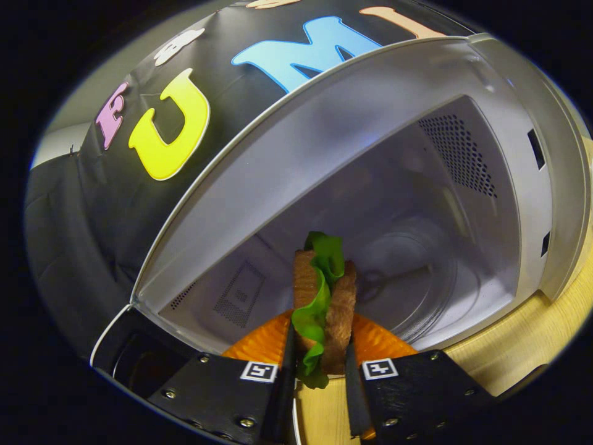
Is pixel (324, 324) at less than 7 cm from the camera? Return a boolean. False
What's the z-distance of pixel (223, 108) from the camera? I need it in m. 0.361 m.
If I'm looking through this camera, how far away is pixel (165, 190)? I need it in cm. 44.8 cm.
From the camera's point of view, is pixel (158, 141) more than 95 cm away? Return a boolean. False
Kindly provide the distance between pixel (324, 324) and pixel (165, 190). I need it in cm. 53.4 cm.
